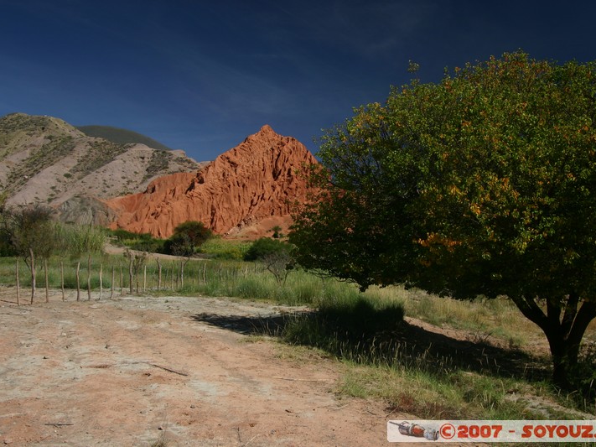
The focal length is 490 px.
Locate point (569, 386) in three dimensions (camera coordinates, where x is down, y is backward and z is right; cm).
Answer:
(313, -941, 523)

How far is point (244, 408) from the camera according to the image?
18.4 ft

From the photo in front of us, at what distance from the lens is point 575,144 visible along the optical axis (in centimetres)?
780

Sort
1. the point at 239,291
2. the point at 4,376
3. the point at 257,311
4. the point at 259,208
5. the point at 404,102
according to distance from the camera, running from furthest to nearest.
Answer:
the point at 259,208, the point at 239,291, the point at 257,311, the point at 404,102, the point at 4,376

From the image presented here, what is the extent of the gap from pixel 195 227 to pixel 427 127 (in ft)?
156

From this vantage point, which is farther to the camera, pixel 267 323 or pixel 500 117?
pixel 267 323

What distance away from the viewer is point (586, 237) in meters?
7.17

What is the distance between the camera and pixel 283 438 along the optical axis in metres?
4.81

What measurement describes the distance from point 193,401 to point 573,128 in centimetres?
694

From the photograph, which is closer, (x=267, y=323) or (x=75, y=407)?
(x=75, y=407)

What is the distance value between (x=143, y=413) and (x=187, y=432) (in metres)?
0.71

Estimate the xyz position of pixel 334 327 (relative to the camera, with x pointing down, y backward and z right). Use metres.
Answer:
(2.43, -11.53, 0.84)

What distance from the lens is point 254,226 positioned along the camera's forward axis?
212 ft

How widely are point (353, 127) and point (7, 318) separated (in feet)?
26.4

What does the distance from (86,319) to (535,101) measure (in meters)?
10.1

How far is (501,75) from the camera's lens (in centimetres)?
1124

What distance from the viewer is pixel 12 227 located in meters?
29.7

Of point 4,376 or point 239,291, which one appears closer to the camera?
point 4,376

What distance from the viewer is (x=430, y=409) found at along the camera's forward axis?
6.03 m

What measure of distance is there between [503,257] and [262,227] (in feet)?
186

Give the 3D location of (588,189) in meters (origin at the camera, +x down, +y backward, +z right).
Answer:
(-0.54, -7.71, 4.60)

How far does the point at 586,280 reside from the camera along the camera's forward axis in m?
7.53

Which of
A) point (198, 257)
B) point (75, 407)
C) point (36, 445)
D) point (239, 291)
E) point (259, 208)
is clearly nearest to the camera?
point (36, 445)
